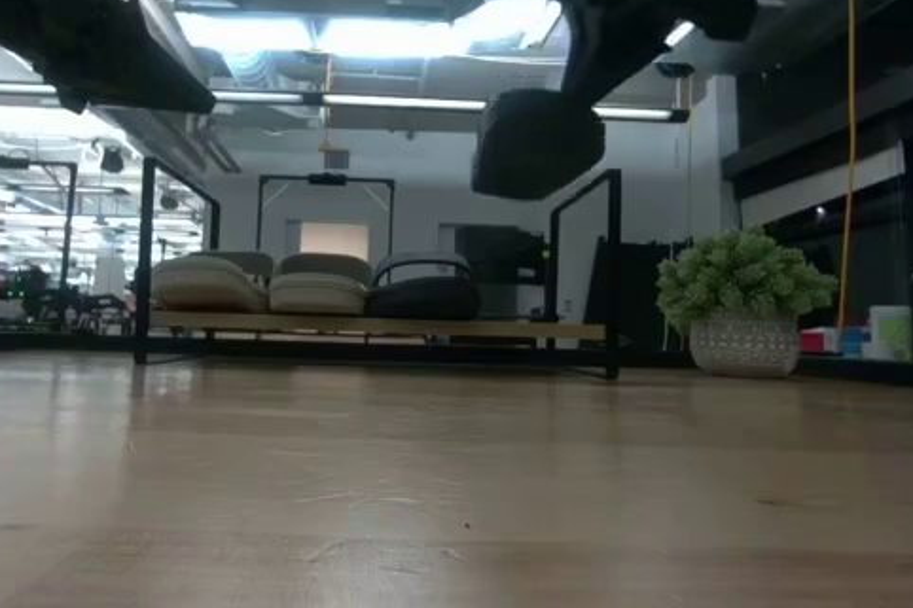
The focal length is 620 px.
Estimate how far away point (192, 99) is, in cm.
40.2
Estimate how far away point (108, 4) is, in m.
0.356
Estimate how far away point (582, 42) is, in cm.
43.1
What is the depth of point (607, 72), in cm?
42.0
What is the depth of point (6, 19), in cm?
34.7
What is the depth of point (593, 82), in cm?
42.4
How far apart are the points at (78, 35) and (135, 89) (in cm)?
7.9
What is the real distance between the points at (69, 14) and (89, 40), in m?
0.063
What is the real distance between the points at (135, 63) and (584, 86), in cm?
29.5
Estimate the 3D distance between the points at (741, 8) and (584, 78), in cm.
10.4
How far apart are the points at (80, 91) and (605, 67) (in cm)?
37.8
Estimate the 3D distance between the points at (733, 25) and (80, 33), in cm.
34.2
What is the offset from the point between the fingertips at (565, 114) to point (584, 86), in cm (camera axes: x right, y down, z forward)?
0.7, -1.5, -1.9
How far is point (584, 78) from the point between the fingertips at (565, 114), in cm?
3.0
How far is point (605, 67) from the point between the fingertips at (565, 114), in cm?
4.1
